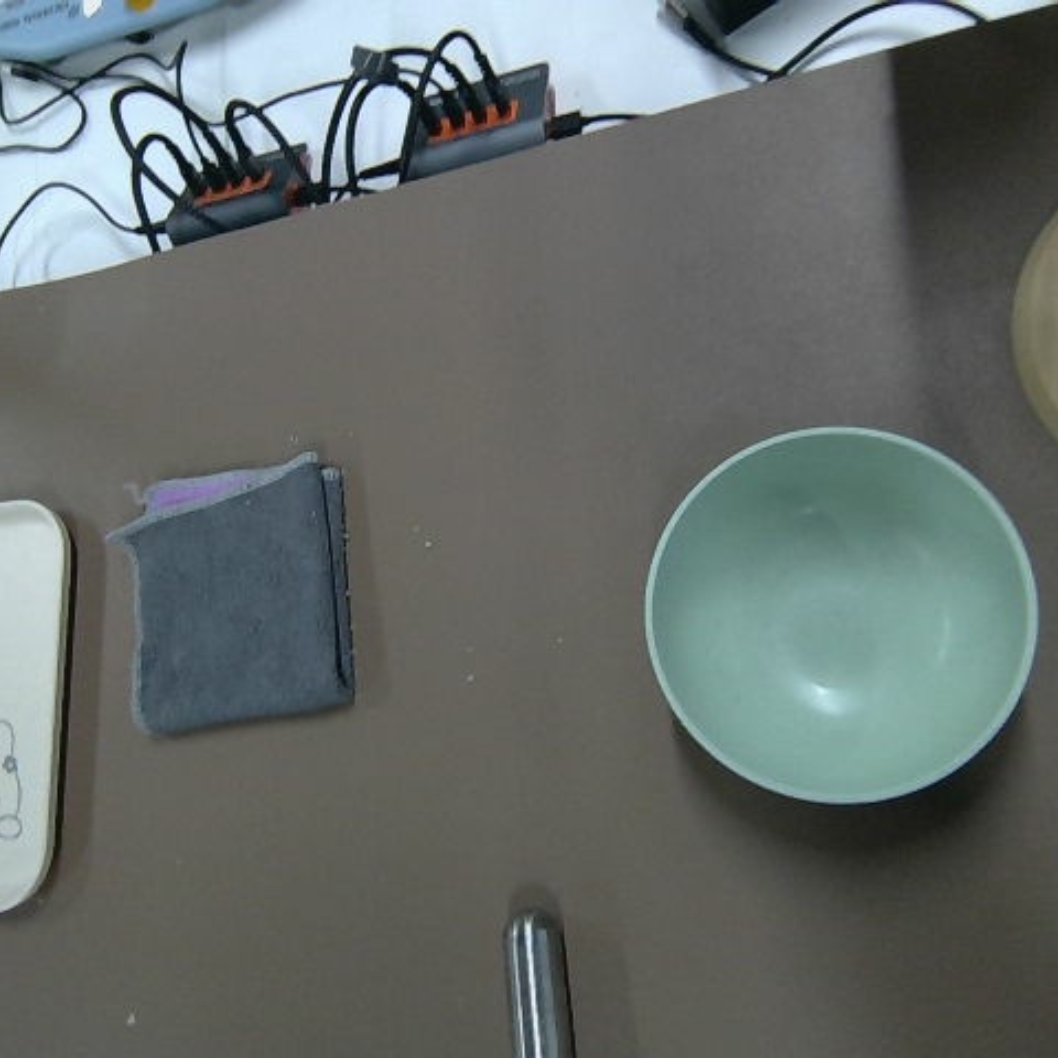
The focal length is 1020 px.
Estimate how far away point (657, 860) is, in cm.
42.6
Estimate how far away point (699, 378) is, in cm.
45.5
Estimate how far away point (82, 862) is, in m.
0.53
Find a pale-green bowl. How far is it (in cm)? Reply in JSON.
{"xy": [843, 596], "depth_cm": 40.9}
